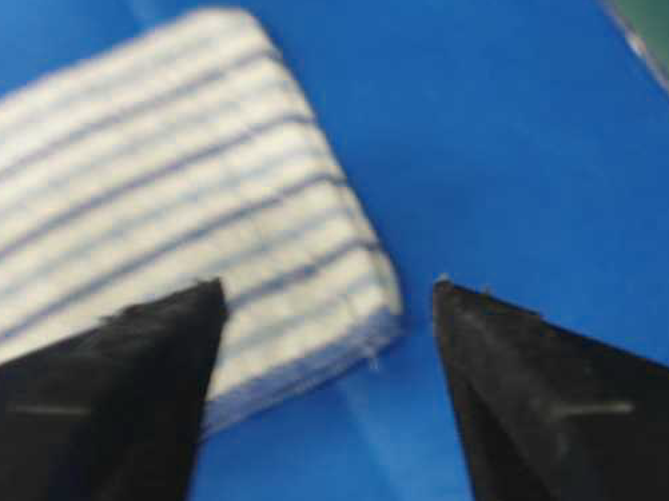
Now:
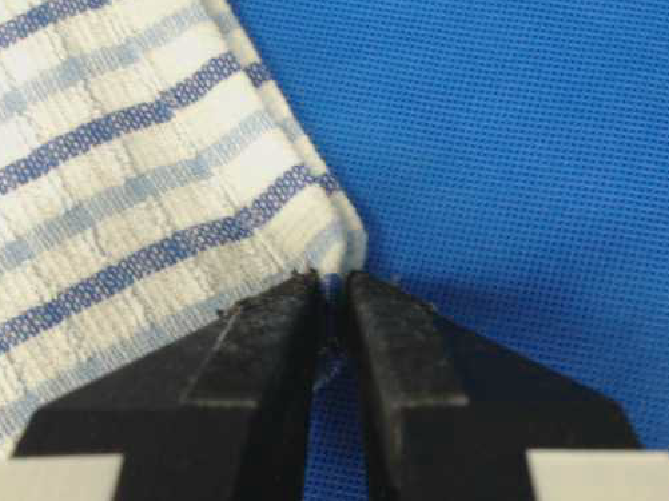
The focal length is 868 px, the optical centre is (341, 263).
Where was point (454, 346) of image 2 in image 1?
on the gripper
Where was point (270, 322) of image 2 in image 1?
on the gripper
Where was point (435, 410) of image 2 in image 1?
on the gripper
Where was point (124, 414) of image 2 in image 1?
on the gripper
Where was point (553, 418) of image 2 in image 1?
on the gripper
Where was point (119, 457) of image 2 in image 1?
on the gripper
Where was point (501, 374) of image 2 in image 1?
on the gripper
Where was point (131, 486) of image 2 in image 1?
on the gripper
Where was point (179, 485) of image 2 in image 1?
on the gripper
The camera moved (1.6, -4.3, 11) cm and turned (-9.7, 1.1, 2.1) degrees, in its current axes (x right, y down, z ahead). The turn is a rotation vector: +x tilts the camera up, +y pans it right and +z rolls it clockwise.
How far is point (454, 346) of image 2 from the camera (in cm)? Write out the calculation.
Same point in image 1: it moves with the camera, so can't triangulate
Depth ≈ 10.8 cm
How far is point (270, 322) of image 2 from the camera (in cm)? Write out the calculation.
Same point in image 1: it moves with the camera, so can't triangulate
Depth ≈ 12.2 cm
